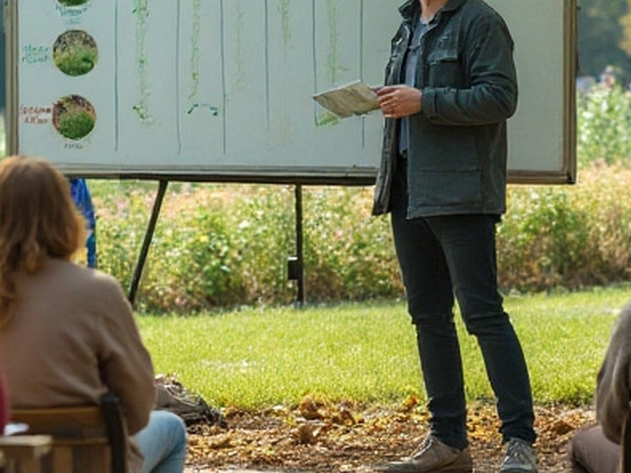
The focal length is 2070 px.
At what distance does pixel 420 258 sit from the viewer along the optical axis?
8637 mm

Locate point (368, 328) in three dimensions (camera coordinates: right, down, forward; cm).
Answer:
(34, 60, 1365)

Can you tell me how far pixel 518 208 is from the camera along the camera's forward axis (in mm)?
17291

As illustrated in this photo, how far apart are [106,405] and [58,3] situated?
5227 millimetres

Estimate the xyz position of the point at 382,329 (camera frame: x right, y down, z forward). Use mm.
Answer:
(435, 605, 13560)

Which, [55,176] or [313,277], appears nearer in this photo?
[55,176]

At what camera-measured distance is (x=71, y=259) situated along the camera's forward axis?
5.39 m

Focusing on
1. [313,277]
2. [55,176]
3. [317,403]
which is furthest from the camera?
[313,277]

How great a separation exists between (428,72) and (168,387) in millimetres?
2537

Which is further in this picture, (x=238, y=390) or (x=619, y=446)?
(x=238, y=390)

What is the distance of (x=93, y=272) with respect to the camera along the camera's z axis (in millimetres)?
5214

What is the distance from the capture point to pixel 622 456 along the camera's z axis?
16.9 ft

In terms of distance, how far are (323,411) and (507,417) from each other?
82.7 inches

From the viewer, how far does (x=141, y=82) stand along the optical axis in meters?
10.1

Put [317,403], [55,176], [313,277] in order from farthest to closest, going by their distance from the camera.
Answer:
[313,277] > [317,403] > [55,176]

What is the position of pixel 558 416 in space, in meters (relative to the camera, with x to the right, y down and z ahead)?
(1.21, 0.90, 10.48)

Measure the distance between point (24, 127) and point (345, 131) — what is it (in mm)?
1584

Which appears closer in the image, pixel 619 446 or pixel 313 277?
pixel 619 446

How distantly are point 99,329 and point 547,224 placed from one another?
40.6 feet

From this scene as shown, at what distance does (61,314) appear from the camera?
5175 mm

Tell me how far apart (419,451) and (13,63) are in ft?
9.46

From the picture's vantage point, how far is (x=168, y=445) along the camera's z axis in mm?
5834

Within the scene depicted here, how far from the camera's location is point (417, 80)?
8564 millimetres
